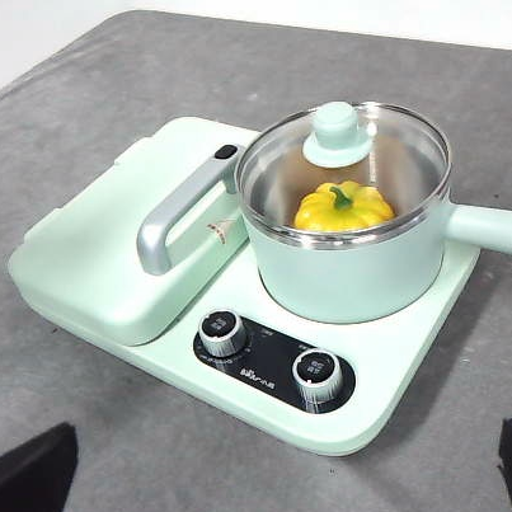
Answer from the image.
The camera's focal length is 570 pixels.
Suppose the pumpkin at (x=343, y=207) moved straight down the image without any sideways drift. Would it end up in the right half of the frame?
Yes.
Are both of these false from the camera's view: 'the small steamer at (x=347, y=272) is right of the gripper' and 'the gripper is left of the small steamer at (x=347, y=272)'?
No.
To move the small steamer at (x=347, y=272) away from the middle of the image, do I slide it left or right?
Right.
